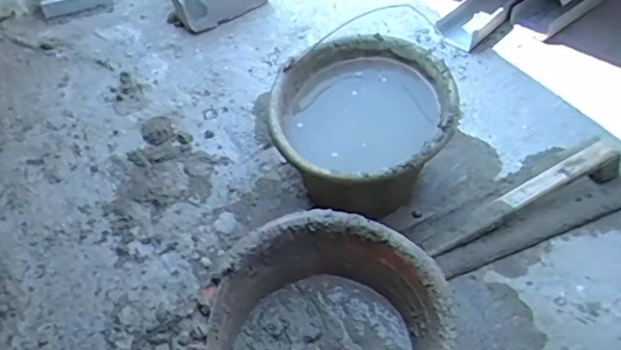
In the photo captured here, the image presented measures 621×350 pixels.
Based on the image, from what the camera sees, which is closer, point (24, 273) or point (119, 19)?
point (24, 273)

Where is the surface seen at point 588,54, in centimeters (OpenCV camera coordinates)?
(51.8, -22.5, 102.0)

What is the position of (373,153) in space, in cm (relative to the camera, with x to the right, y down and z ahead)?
(9.4, -3.2, 80.7)

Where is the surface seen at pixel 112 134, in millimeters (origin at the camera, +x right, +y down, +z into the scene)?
(-327, -67, 902)

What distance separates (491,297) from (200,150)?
1.601 feet

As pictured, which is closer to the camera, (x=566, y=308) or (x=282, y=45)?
(x=566, y=308)

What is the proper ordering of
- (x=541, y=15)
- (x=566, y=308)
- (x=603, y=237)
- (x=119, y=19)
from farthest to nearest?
1. (x=119, y=19)
2. (x=541, y=15)
3. (x=603, y=237)
4. (x=566, y=308)

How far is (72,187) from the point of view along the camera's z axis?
0.842m

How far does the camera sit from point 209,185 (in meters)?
0.835

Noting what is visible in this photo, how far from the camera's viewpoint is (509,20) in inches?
40.04

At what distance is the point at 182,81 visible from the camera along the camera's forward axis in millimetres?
973

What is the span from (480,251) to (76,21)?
87.7 centimetres

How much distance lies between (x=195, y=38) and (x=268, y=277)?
0.590 metres

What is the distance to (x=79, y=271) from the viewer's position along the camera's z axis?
2.492ft

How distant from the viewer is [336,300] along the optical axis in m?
0.634

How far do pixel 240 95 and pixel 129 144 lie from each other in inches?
7.99

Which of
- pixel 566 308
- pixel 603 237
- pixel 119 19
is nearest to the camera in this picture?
pixel 566 308

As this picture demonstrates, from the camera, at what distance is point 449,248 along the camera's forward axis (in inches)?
29.35

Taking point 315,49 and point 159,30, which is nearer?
point 315,49

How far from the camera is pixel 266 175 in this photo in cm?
84.4

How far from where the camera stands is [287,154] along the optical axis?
66.0 cm

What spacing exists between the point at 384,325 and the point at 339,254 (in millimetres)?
93

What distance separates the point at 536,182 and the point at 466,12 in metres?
0.377
